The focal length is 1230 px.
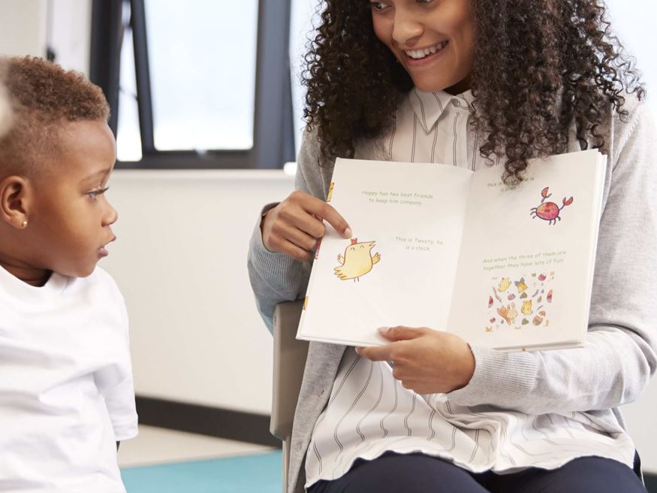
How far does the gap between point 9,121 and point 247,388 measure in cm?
346

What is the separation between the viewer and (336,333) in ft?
4.91

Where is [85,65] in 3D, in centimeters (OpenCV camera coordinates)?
(-111, -83, 566)

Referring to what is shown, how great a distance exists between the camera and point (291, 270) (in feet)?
5.49

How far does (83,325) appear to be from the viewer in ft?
4.94

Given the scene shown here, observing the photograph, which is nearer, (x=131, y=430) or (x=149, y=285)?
(x=131, y=430)

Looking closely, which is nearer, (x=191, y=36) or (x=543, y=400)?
(x=543, y=400)

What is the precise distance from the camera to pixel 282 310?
1674 millimetres

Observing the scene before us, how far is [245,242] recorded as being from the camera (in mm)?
4709

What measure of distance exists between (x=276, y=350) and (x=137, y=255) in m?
3.66

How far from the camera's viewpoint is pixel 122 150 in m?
5.66

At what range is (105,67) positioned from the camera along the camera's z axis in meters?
5.66

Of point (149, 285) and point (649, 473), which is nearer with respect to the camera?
point (649, 473)

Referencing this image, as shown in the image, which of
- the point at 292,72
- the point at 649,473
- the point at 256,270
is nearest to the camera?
the point at 256,270

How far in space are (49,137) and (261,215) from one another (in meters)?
0.33

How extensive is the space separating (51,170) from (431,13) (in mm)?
543

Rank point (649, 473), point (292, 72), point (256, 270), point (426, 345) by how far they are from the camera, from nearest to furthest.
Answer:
point (426, 345) < point (256, 270) < point (649, 473) < point (292, 72)

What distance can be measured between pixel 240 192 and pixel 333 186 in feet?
10.7

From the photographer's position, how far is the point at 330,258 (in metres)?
1.56

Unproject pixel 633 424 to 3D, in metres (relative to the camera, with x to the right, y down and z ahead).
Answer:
(0.92, 0.54, 3.71)

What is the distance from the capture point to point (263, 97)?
16.2ft

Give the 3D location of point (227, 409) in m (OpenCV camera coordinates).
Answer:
(-0.40, 0.65, 4.91)

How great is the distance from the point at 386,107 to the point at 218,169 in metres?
3.32
